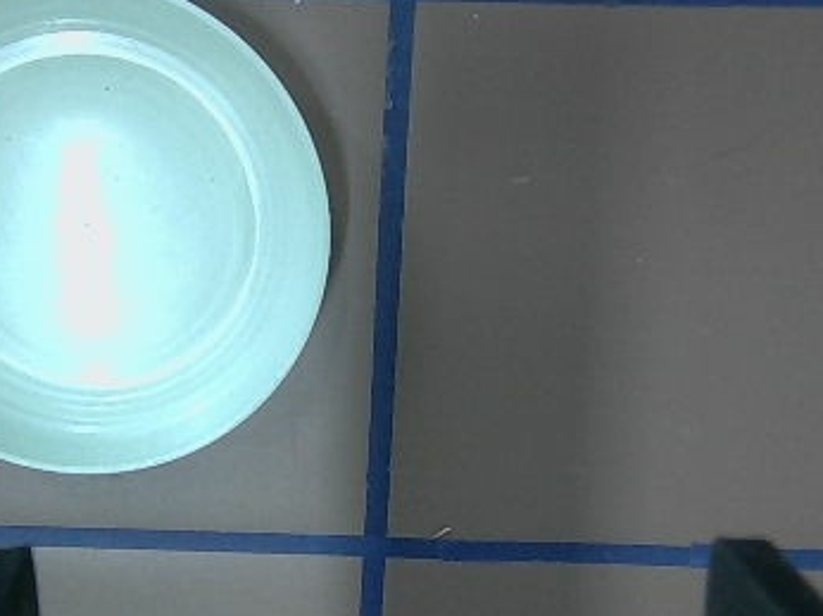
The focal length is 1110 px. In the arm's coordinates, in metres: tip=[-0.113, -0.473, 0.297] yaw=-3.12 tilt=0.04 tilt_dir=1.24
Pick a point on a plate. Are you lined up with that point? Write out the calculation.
Plate: pixel (77, 203)
Going straight down, the gripper lands at: (344, 214)
Offset right in the image ≈ -0.107 m
Offset up in the image ≈ 0.007 m
Image right, in the arm's axes = (cos(yaw), sin(yaw)) = (cos(-3.12), sin(-3.12)) = (-1.000, -0.022)
Image up, in the arm's axes = (-sin(yaw), cos(yaw)) = (0.022, -1.000)
Move = offset right × image right + offset up × image up = -0.107 × (-1.000, -0.022) + 0.007 × (0.022, -1.000) = (0.107, -0.005) m
Target = tip + move = (-0.113, -0.473) + (0.107, -0.005) = (-0.006, -0.478) m
Length of the move = √(0.107² + (-0.005)²) = 0.107 m
Lined up (within 0.02 m)? 0.107 ≥ 0.02, so no
